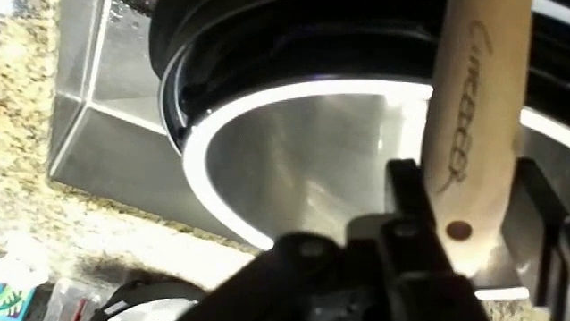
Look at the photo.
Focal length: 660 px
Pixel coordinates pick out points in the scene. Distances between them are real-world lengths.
Q: Report the point-to-point distance between the point at x=316, y=281 and the point at x=29, y=97.
A: roughly 69.2 cm
Q: Tell me how far into the scene the point at x=22, y=240 sits, measured from the camera.
A: roughly 121.6 cm
Q: Which is the closer of the two, the point at x=404, y=22 or the point at x=498, y=274?
A: the point at x=404, y=22
Q: Depth of the point at x=316, y=281 from the viewer?
A: roughly 11.2 cm
Q: Work out how far the point at x=29, y=97 is from the camera's viewpoint.
A: roughly 73.9 cm
Q: Between the point at x=54, y=184 and the point at x=308, y=154, what's closest to the camera?
A: the point at x=308, y=154
Q: Estimate the real-world distance between the point at x=498, y=274 and the point at x=54, y=184.
A: roughly 77.1 cm
